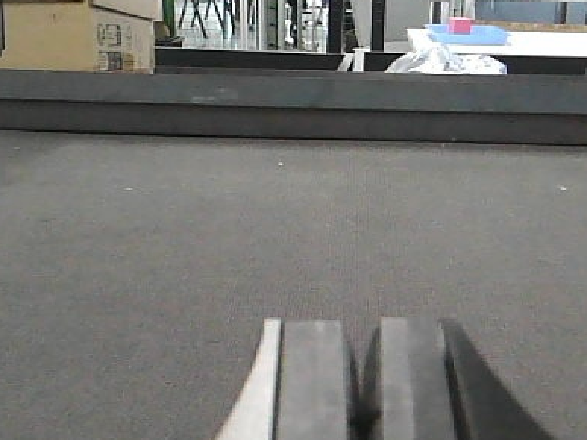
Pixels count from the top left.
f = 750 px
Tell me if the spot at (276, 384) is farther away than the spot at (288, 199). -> No
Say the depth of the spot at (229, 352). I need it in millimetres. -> 461
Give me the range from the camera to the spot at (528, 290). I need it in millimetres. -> 529
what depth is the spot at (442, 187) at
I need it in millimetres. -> 742
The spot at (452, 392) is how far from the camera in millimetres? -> 97
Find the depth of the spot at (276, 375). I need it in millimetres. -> 101
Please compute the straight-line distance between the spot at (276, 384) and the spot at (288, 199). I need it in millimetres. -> 616
